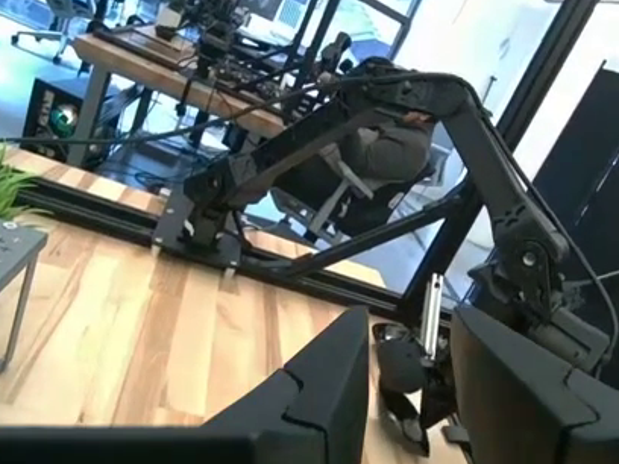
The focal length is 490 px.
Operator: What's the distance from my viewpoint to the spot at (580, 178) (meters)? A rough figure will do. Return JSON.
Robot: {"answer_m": 2.6}
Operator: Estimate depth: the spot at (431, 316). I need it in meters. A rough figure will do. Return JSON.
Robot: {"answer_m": 0.8}
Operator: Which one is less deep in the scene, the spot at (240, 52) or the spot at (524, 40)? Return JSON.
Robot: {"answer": "spot at (240, 52)"}
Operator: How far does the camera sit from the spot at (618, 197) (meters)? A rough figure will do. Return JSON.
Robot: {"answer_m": 2.4}
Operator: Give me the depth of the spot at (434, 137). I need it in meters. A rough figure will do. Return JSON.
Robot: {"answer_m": 2.3}
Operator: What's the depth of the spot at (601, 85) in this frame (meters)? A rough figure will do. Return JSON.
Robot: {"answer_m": 2.7}
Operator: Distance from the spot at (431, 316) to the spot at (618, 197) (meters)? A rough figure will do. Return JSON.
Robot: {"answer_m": 2.2}
